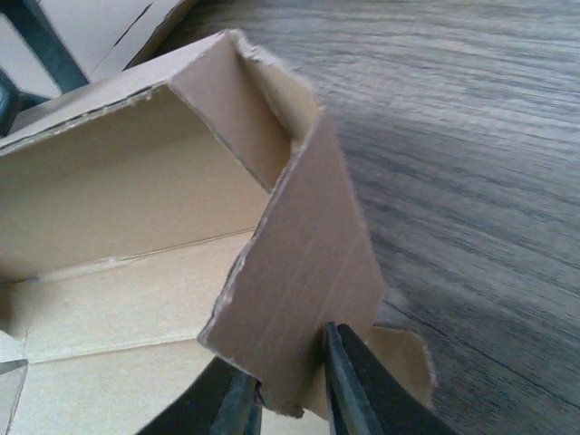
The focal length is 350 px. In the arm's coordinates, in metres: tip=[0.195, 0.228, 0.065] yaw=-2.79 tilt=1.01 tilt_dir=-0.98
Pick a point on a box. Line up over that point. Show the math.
Box: pixel (182, 221)
Going straight down, the gripper lands at: (294, 345)
Gap right in the image ≈ -0.062 m
Gap up in the image ≈ 0.061 m
Image right, in the arm's axes = (cos(yaw), sin(yaw)) = (cos(-2.79), sin(-2.79)) = (-0.939, -0.344)
Image up, in the arm's axes = (-sin(yaw), cos(yaw)) = (0.344, -0.939)
Move = gap right × image right + gap up × image up = -0.062 × (-0.939, -0.344) + 0.061 × (0.344, -0.939) = (0.079, -0.036) m
Goal = tip + move = (0.195, 0.228) + (0.079, -0.036) = (0.274, 0.192) m
Distance to move = √(0.079² + (-0.036)²) = 0.087 m
Already lined up (within 0.02 m)? 0.087 ≥ 0.02, so no
